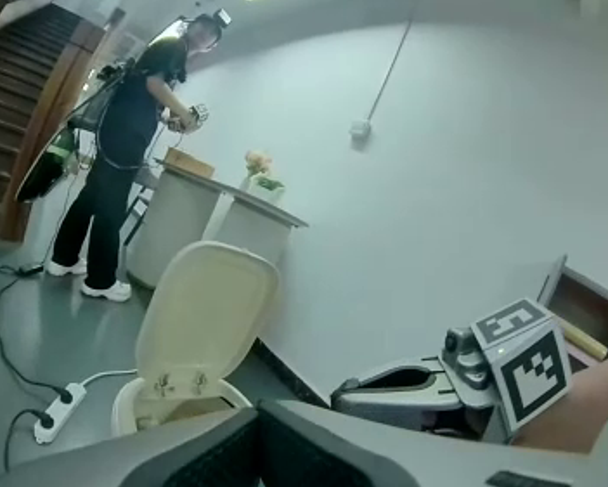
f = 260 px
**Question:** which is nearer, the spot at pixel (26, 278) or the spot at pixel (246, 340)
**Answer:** the spot at pixel (246, 340)

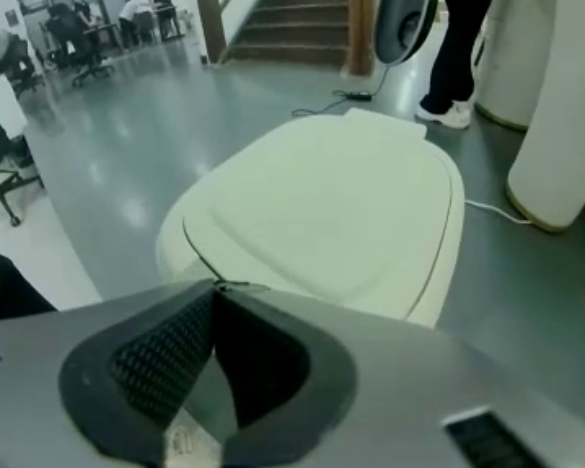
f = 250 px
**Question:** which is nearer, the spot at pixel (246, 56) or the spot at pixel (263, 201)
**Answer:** the spot at pixel (263, 201)

